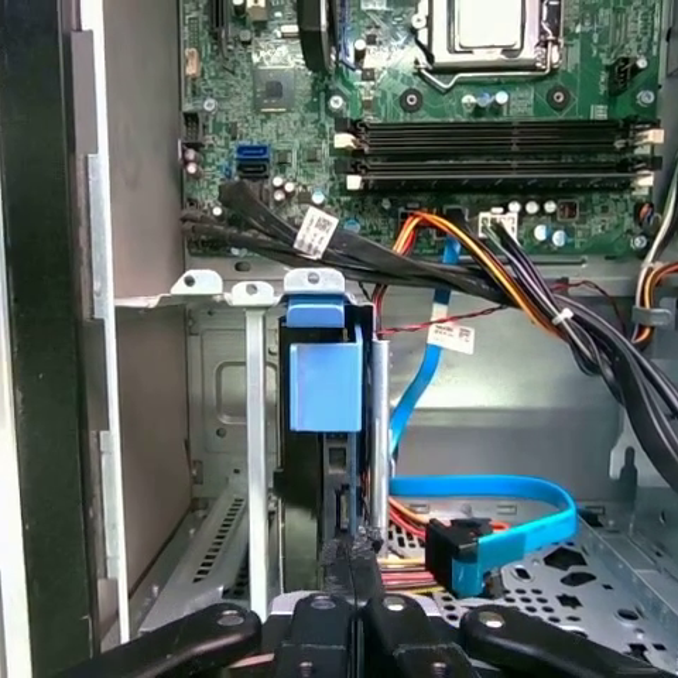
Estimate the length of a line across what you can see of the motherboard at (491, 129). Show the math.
Actual size ≈ 23.4 cm
Edges: (184, 129), (658, 129)
Size in the image = 658 − 184 = 474 px
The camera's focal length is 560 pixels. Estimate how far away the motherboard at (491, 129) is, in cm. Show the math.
Depth = focal length × actual size / size in the image = 560 × 23.4 / 474 = 27.6 cm
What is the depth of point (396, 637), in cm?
9.5
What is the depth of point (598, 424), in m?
0.318
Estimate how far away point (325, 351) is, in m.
0.163
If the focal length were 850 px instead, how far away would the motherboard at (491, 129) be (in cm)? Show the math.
Depth = focal length × actual size / size in the image = 850 × 23.4 / 474 = 42.0 cm
